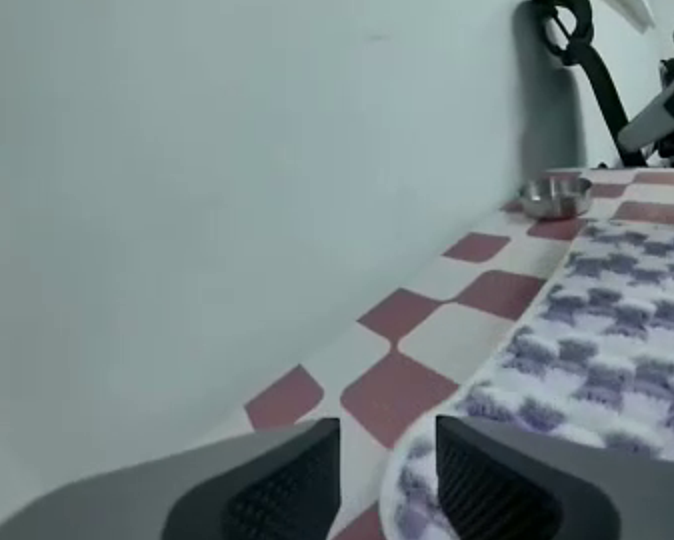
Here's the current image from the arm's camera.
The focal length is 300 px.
Input: What is the direct line distance between the spot at pixel column 257, row 239 and the spot at pixel column 269, row 501?
A. 24.7 centimetres
B. 53.9 centimetres
Output: A. 24.7 centimetres
Input: What is the distance between the camera and the spot at pixel column 557, row 173?
A. 22.9 centimetres
B. 45.2 centimetres
Output: B. 45.2 centimetres
Input: Range to the spot at pixel column 269, row 501?
A. 11.6 centimetres
B. 7.3 centimetres
Output: B. 7.3 centimetres
Input: What depth does the camera see the spot at pixel column 257, row 239 at?
A. 53.6 centimetres
B. 29.4 centimetres
C. 97.4 centimetres
D. 16.2 centimetres
Output: B. 29.4 centimetres
Input: Determine whether the spot at pixel column 503, row 461 or the spot at pixel column 287, row 419 is closer to the camera.
A. the spot at pixel column 503, row 461
B. the spot at pixel column 287, row 419
Output: A. the spot at pixel column 503, row 461
Input: Find the depth of the spot at pixel column 559, row 171.
A. 86.0 centimetres
B. 45.7 centimetres
C. 12.9 centimetres
D. 24.3 centimetres
Output: B. 45.7 centimetres
Input: distance from camera to the spot at pixel column 355, row 419?
A. 20.2 centimetres
B. 89.2 centimetres
C. 187.5 centimetres
D. 42.4 centimetres
Output: A. 20.2 centimetres
Input: In the actual world, the spot at pixel column 287, row 419 is how far from the spot at pixel column 557, row 173?
A. 88.4 centimetres
B. 134.6 centimetres
C. 58.0 centimetres
Output: C. 58.0 centimetres
